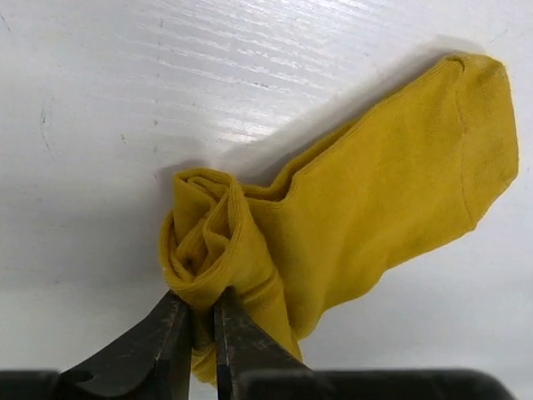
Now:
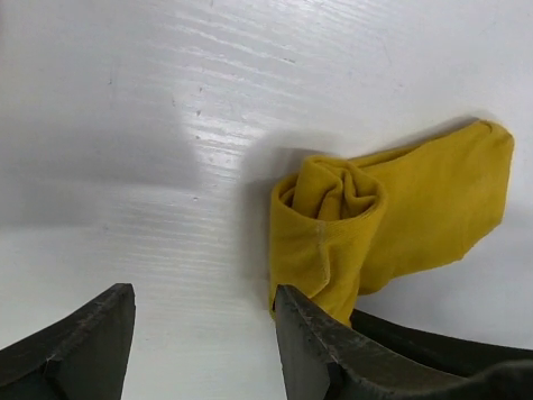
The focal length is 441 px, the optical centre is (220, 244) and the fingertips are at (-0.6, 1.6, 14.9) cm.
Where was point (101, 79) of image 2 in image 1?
[32, 117]
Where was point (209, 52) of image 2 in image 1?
[162, 80]
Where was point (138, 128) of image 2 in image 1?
[83, 171]
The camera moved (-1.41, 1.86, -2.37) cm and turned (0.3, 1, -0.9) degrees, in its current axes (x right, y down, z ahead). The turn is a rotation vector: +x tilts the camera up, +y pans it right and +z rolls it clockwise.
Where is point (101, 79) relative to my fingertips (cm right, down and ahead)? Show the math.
Match in image 1: (32, 117)
Lens distortion: small
Without the rotation = (32, 117) rotated by (-0.3, -1, 0.9) degrees = (25, 116)
Parallax in x = 25 - 101 = -76 px
Pixels from centre = 25 - 220 = -195 px
Depth = (focal length * move right - pixels from centre * move ahead) / parallax = (441 * (-1.41) - (-195) * (-2.37)) / (-76) = (-621.81 - 462.15) / (-76) = -1083.96 / (-76) = 14.3 cm
Right of the camera = (x - centre x) * depth / focal length = (101 - 220) * 14.3 / 441 = -3.9 cm
Down from the camera = (y - centre y) * depth / focal length = (79 - 244) * 14.3 / 441 = -5.4 cm
Offset = (right, down, depth) - fingertips = (-3.9, -5.4, 14.3) - (-0.6, 1.6, 14.9) = (-3.3, -7.0, -0.6) cm
Between the fingers? no
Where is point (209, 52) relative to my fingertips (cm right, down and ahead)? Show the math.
Match in image 1: (162, 80)
Lens distortion: small
Without the rotation = (162, 80) rotated by (-0.3, -1, 0.9) degrees = (157, 81)
Parallax in x = 157 - 209 = -52 px
Pixels from centre = 157 - 220 = -63 px
Depth = (focal length * move right - pixels from centre * move ahead) / parallax = (441 * (-1.41) - (-63) * (-2.37)) / (-52) = (-621.81 - 149.31) / (-52) = -771.12 / (-52) = 14.8 cm
Right of the camera = (x - centre x) * depth / focal length = (209 - 220) * 14.8 / 441 = -0.4 cm
Down from the camera = (y - centre y) * depth / focal length = (52 - 244) * 14.8 / 441 = -6.4 cm
Offset = (right, down, depth) - fingertips = (-0.4, -6.4, 14.8) - (-0.6, 1.6, 14.9) = (0.2, -8.0, -0.1) cm
Between the fingers? no
